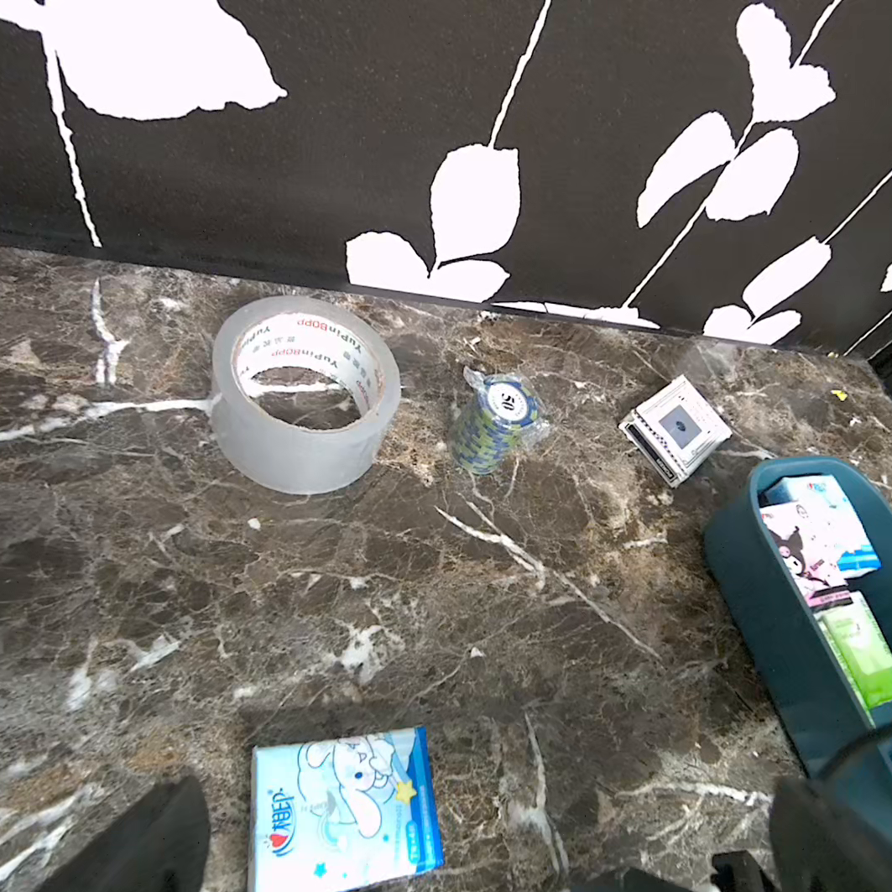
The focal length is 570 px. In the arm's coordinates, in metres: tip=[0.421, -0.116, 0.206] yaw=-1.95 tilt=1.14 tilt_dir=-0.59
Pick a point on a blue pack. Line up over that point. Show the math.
Blue pack: at (345, 819)
Where the gripper would land: (328, 877)
Gap right in the image: about 0.002 m
Gap up in the image: about 0.018 m
Image right, in the arm's axes = (cos(yaw), sin(yaw)) = (cos(-1.95), sin(-1.95)) = (-0.370, -0.929)
Image up, in the arm's axes = (-sin(yaw), cos(yaw)) = (0.929, -0.370)
Move = gap right * image right + gap up * image up = 0.002 * (-0.370, -0.929) + 0.018 * (0.929, -0.370) = (0.016, -0.009) m
Goal = tip + move = (0.421, -0.116) + (0.016, -0.009) = (0.437, -0.125) m
Distance to move = sqrt(0.016^2 + (-0.009)^2) = 0.018 m
Lined up to begin with (within 0.02 m)? 0.018 < 0.02, so yes
